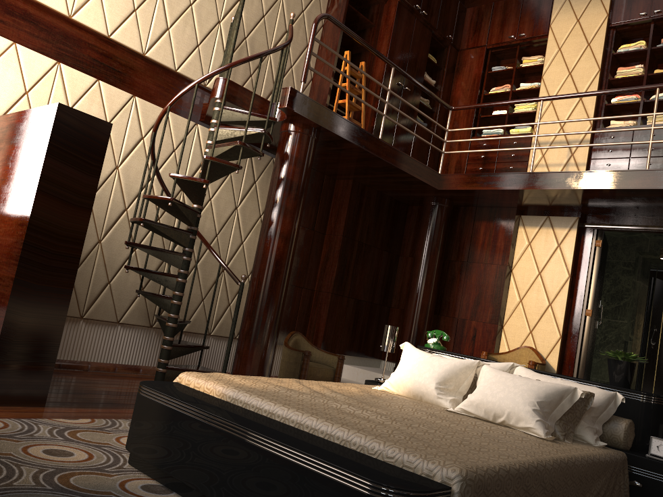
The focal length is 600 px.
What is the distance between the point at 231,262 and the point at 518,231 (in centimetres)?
295

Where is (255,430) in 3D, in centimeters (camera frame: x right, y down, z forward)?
(-25, 60, 196)

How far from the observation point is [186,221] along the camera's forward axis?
4417 millimetres

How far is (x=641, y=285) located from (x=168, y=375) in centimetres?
551

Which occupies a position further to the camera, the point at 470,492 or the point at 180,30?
the point at 180,30

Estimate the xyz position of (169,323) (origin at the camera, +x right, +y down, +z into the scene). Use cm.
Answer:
(-119, 55, 439)

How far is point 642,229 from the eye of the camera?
218 inches

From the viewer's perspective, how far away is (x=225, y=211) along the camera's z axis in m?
5.41

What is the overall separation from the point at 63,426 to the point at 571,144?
524 cm

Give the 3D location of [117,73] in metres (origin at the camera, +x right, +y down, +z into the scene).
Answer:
(-1.67, -1.36, 4.67)

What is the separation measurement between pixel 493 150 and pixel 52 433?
4574 millimetres

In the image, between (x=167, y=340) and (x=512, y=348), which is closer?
(x=167, y=340)

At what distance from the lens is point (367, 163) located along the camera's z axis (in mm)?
5594

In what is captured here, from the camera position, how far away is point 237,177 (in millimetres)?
5485

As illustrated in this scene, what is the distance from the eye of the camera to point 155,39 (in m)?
4.78

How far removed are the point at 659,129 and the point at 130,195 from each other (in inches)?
187

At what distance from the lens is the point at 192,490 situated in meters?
2.11

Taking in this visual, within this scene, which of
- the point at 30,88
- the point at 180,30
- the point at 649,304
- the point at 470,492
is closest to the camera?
the point at 470,492

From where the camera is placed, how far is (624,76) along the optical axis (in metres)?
5.99

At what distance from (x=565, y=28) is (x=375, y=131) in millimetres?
2308

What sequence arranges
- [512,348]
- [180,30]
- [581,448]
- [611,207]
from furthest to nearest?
1. [512,348]
2. [611,207]
3. [180,30]
4. [581,448]

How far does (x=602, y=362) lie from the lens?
6.91m

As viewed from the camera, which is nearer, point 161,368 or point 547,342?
point 161,368
